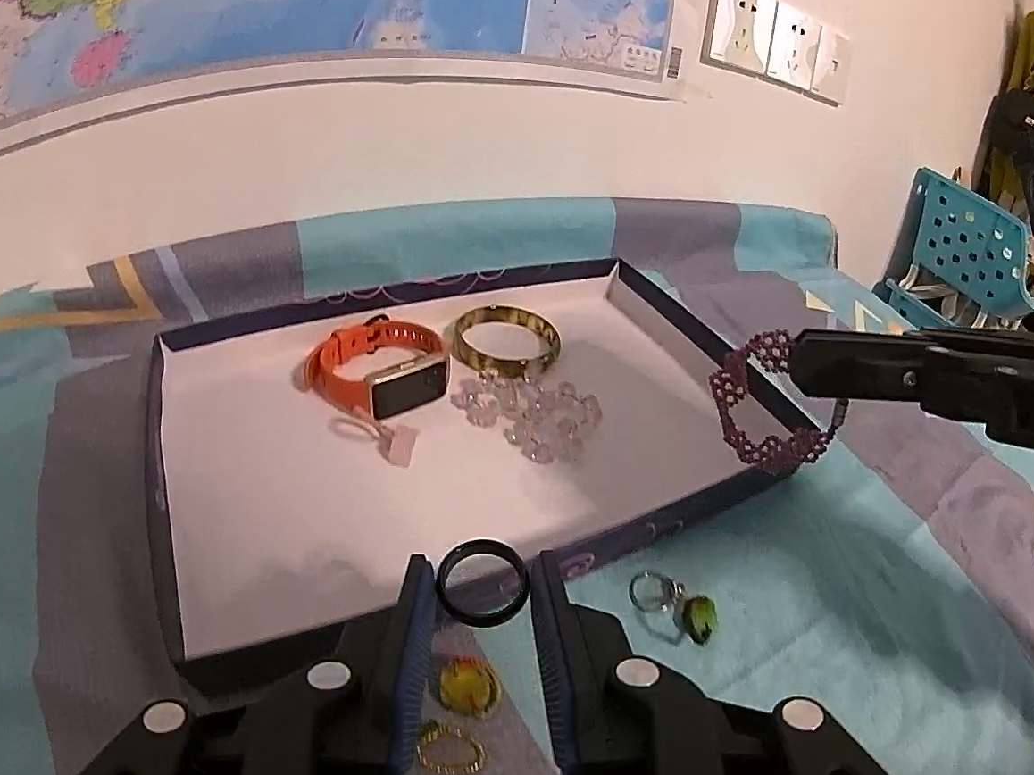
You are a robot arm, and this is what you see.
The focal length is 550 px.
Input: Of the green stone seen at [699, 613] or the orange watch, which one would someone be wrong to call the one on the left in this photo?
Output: The green stone
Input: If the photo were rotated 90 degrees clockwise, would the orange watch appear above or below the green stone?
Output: Above
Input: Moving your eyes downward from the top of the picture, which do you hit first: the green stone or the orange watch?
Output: The orange watch
